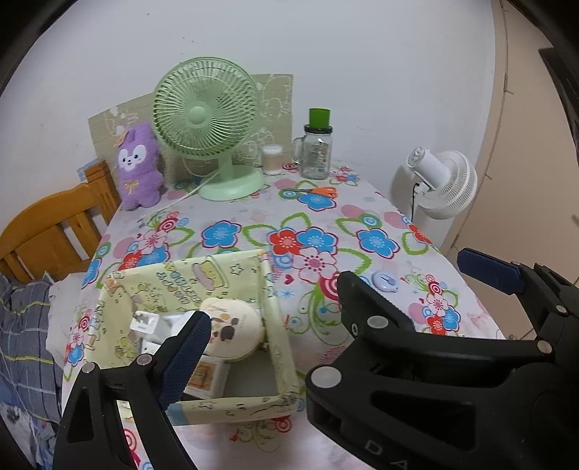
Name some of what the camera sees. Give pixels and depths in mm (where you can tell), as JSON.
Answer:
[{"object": "wooden headboard", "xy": [54, 231]}, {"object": "green desk fan", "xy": [206, 119], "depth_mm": 319}, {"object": "pale green patterned box", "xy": [279, 318], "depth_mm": 172}, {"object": "small cotton-swab jar", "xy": [272, 159], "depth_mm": 555}, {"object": "round cream case", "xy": [235, 329], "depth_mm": 216}, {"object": "small pale blue round hook", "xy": [385, 281], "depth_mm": 313}]

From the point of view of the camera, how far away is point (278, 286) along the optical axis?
314 mm

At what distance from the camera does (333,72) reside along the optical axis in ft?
1.583

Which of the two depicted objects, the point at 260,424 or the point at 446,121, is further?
the point at 446,121

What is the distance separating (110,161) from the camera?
0.443 m

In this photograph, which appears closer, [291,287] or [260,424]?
[260,424]

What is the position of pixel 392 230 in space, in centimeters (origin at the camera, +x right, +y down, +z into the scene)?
(20.2, -4.4, 41.4)

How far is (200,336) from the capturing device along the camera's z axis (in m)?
0.097

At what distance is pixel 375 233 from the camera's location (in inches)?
16.04

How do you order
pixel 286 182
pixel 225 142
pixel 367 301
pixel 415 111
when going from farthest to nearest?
pixel 415 111
pixel 286 182
pixel 225 142
pixel 367 301

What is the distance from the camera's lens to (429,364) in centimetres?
5.0

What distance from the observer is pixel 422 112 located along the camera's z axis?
62.5 cm

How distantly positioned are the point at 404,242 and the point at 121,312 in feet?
1.526

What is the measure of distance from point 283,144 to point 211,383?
627 millimetres

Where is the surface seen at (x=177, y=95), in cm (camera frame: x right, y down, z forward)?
(-20.2, -27.7, 28.1)

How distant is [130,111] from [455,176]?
1029 mm

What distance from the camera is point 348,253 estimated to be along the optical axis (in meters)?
0.365

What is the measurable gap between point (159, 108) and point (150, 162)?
18.3cm
